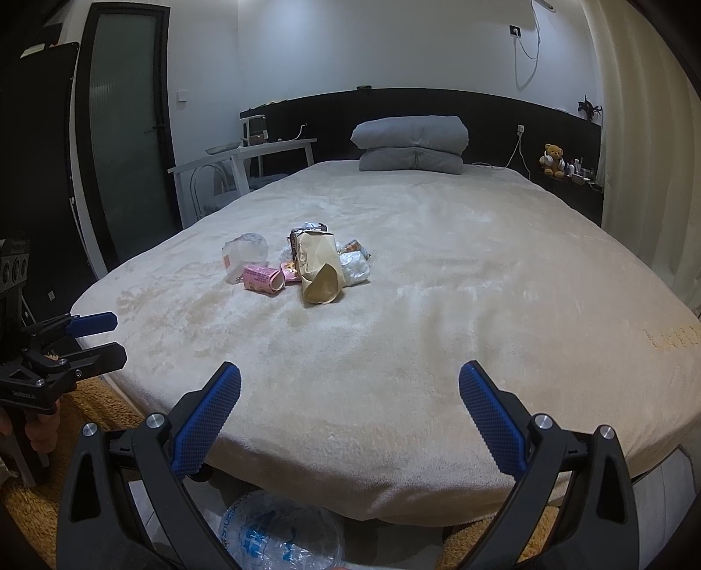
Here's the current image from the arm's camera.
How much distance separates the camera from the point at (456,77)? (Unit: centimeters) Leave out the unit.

136.9

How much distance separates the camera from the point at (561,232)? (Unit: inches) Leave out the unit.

20.5

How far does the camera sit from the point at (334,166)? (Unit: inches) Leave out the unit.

64.8

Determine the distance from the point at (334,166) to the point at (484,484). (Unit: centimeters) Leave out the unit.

179.2

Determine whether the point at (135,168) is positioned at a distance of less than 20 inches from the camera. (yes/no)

No.

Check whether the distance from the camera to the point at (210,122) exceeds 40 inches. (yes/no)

Yes.

